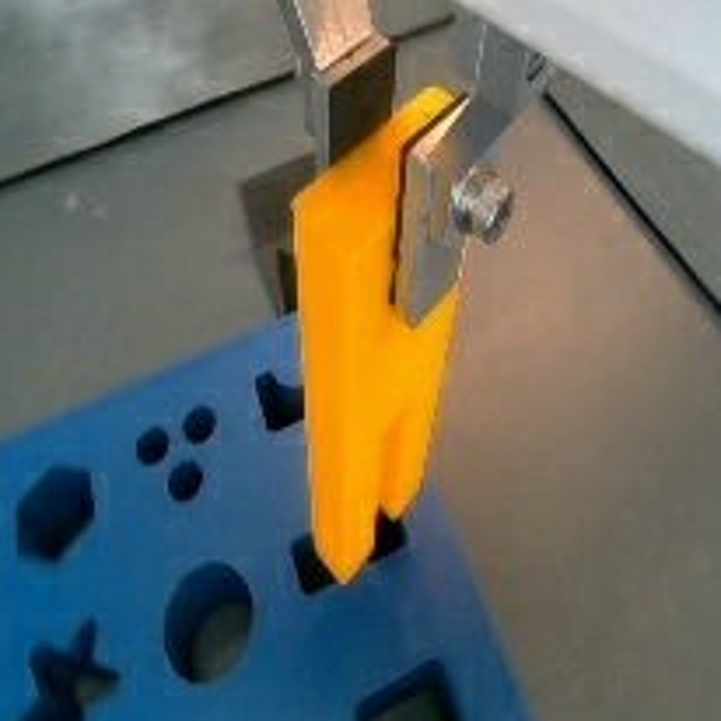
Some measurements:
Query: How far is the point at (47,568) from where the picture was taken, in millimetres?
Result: About 269 mm
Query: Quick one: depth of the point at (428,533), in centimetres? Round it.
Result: About 28 cm
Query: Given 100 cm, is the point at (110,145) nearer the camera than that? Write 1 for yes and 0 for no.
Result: 1
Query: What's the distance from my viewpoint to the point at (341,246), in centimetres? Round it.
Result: About 12 cm
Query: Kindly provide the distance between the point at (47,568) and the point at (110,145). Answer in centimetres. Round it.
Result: About 33 cm
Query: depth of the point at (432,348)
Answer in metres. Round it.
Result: About 0.18 m
